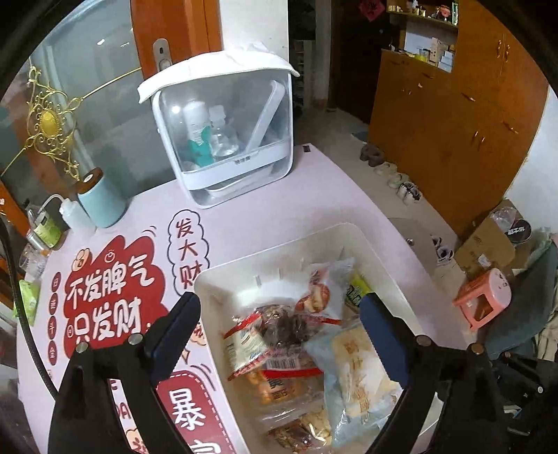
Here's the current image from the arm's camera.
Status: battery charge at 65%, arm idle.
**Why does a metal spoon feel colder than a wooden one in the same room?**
Metal conducts heat away from your hand faster than wood does, so it feels colder even at the same temperature.

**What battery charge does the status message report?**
The battery charge is reported as 65%.

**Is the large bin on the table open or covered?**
It is open at the top, with the packages inside showing.

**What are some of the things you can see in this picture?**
There is a table with a red and white patterned cloth, an open bin of packaged items, a clear-fronted container with bottles, shoes on the floor, a pink stool and wooden cabinets.

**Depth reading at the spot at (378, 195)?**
151.7 cm

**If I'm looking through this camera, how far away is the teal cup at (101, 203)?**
39.2 cm

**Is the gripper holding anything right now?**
No, the dark gripper fingers are apart over the bin and don't appear to be holding anything.

